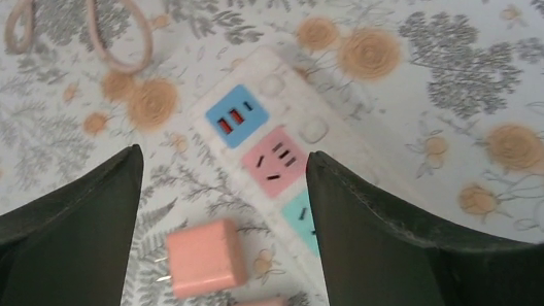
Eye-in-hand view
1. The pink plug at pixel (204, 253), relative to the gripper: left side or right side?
Left.
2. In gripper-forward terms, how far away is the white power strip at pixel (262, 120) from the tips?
8.5 cm.
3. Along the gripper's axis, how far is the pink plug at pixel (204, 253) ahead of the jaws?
1.1 cm.
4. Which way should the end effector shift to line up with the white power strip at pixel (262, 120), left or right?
Right.
